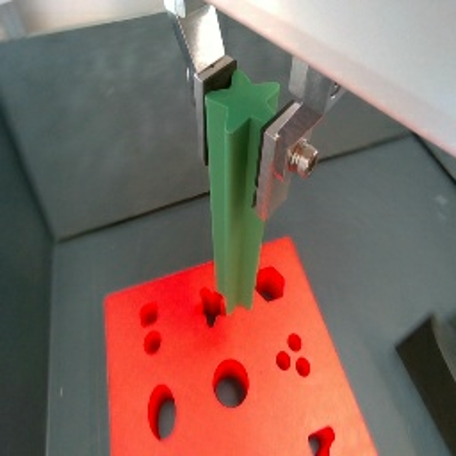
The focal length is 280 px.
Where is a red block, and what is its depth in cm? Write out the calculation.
Location: (171, 337)
Edges: (107, 356), (331, 347)
Size in the image = √((331 - 107)² + (356 - 347)²) = 224 px
Real size ≈ 23.3 cm
Depth = focal length × real size / size in the image = 280 × 23.3 / 224 = 29.1 cm
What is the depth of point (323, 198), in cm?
45.0
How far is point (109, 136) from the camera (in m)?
0.399
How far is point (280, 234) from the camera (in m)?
0.417
